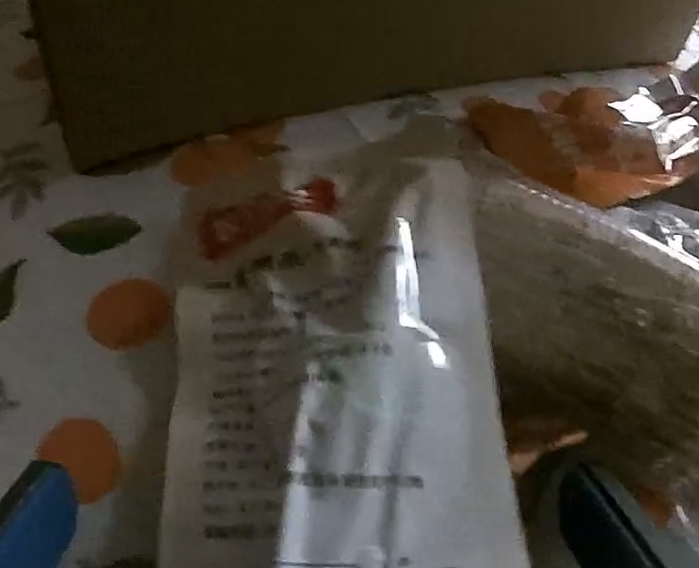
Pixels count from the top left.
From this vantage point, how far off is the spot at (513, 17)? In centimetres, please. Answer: 19.5 centimetres, roughly.
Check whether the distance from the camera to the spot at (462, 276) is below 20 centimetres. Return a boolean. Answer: true
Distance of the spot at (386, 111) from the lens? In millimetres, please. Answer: The spot at (386, 111) sits about 200 millimetres away.
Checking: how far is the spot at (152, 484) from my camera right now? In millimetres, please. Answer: That's 114 millimetres.
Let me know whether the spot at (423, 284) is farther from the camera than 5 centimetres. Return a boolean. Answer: true
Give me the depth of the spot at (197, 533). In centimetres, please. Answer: Somewhere near 8.8 centimetres.
